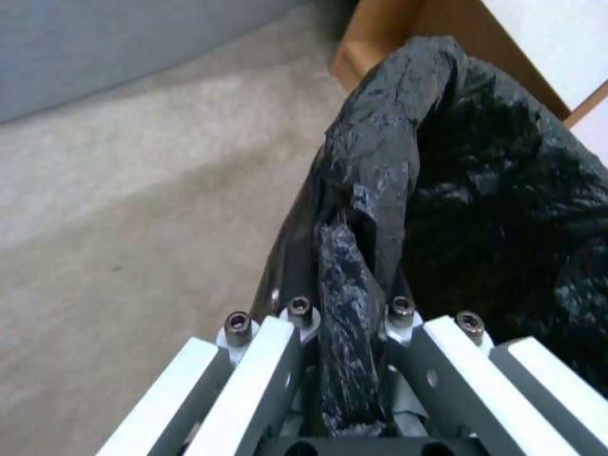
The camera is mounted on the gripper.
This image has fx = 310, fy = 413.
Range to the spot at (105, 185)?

410 mm

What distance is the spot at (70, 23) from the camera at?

361 mm

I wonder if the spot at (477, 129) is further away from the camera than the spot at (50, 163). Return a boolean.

false

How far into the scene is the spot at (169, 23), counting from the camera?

458 mm

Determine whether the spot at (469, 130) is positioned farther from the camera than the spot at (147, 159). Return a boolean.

false

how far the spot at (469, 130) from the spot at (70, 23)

434 mm

